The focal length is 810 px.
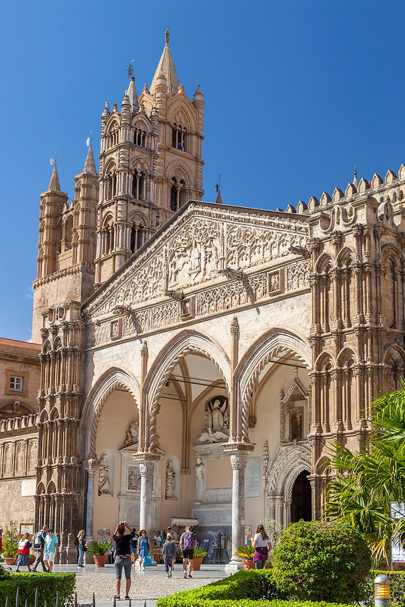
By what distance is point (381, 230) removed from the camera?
21.6 metres

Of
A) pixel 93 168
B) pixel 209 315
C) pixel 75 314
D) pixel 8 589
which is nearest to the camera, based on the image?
pixel 8 589

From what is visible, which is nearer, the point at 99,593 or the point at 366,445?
the point at 99,593

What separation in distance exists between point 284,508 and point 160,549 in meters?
4.92

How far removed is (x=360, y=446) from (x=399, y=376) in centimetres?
230

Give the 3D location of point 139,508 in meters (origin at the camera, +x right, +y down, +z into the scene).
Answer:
(-2.63, 8.55, 33.59)

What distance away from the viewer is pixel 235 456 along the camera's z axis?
24.6 m

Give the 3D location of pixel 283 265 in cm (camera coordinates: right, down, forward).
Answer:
(245, -116, 2436)

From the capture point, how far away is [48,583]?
11.6 m

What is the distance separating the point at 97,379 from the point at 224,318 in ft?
24.9

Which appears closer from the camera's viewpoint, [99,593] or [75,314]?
[99,593]

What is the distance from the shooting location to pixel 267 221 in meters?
25.4

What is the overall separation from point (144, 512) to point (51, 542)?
6.34 metres

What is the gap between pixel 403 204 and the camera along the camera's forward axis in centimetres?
2694

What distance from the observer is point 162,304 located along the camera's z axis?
2897 centimetres

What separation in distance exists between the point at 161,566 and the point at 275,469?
5.31m

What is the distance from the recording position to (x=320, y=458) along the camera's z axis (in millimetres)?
20938

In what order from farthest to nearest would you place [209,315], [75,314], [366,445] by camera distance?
1. [75,314]
2. [209,315]
3. [366,445]

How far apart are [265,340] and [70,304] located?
1130 cm

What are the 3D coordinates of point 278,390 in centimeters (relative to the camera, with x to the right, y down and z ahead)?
(283, 323, 2998)

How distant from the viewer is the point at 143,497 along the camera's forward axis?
2806cm

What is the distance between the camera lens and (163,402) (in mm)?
34031
